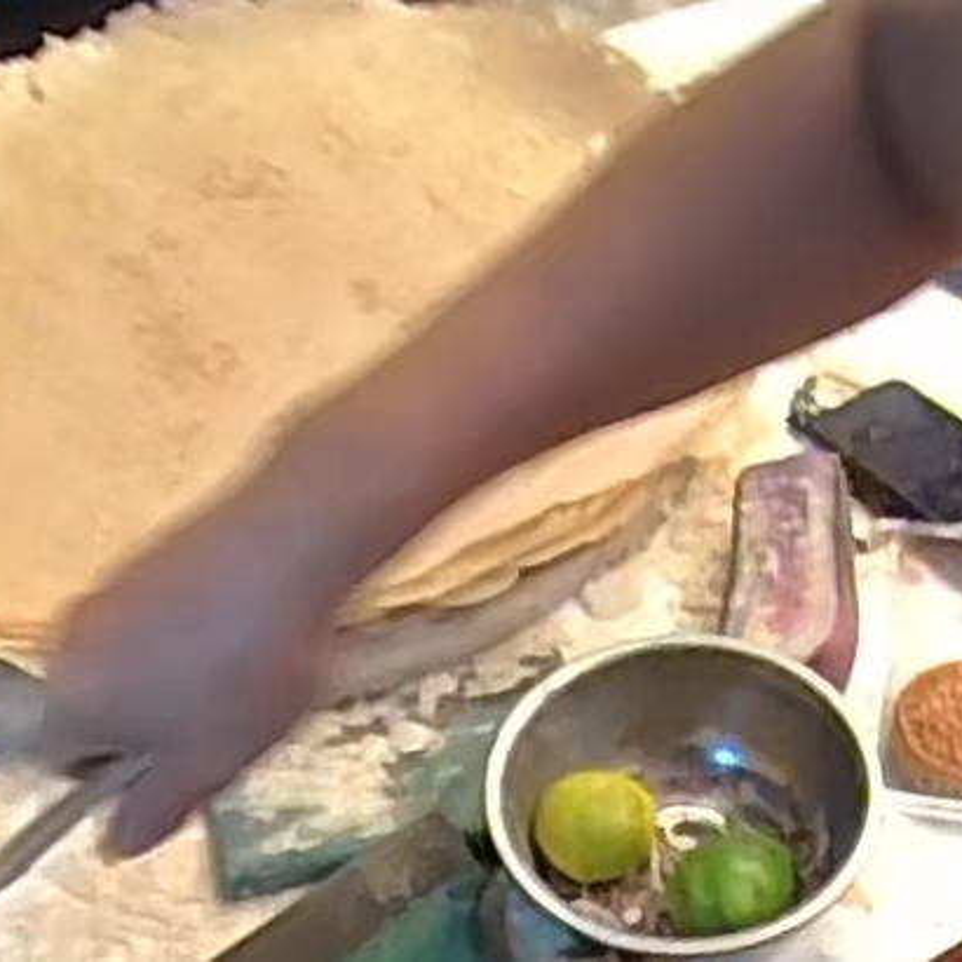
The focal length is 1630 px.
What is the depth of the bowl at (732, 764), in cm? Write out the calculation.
Edges: (482, 797), (880, 797)
Physical size ≈ 17.6 cm
Apparent size = 880 - 482 = 398 px
Distance = focal length × physical size / apparent size = 1630 × 17.6 / 398 = 72.1 cm
